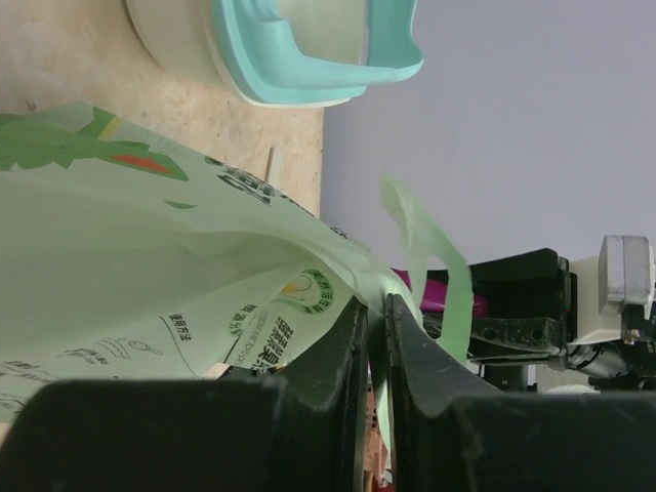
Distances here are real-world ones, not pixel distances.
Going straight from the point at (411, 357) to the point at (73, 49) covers 0.332 m.
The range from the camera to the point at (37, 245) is 0.174 m.
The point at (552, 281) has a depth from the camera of 0.289 m.
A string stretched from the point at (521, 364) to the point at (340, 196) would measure 0.699 m.
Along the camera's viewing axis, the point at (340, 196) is 0.974 m out.
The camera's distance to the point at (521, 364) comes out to 0.313 m.
